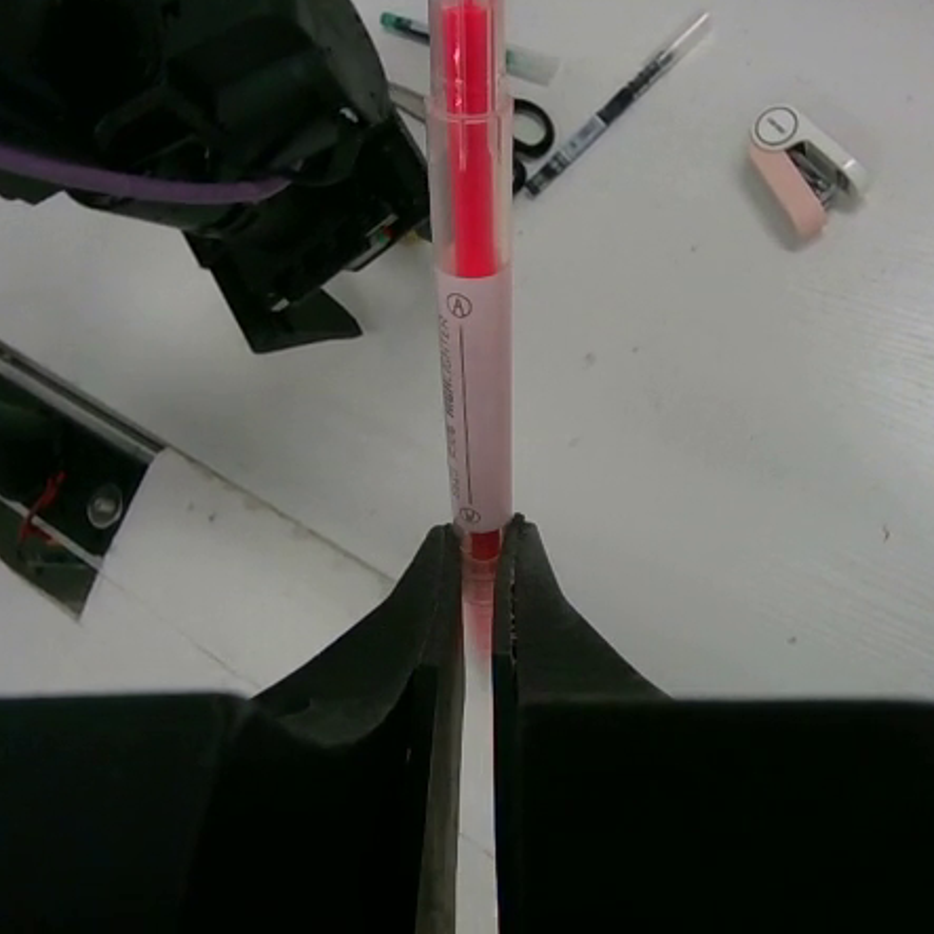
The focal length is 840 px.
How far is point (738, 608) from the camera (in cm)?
40.7
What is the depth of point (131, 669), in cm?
53.1
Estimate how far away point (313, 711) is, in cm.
7.0
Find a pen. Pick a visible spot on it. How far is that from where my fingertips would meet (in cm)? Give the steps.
Where the fingertips would meet: at (488, 541), depth ≈ 14.9 cm
Pen: at (698, 26), depth ≈ 47.7 cm
Ahead = object depth - fingertip depth = 47.7 - 14.9 = 32.8 cm
Right of the fingertips ≈ 10.9 cm
Down from the fingertips ≈ -25.4 cm
Total distance = sqrt(ahead^2 + right^2 + down^2) = sqrt(32.8^2 + 10.9^2 + (-25.4)^2) = 42.9 cm
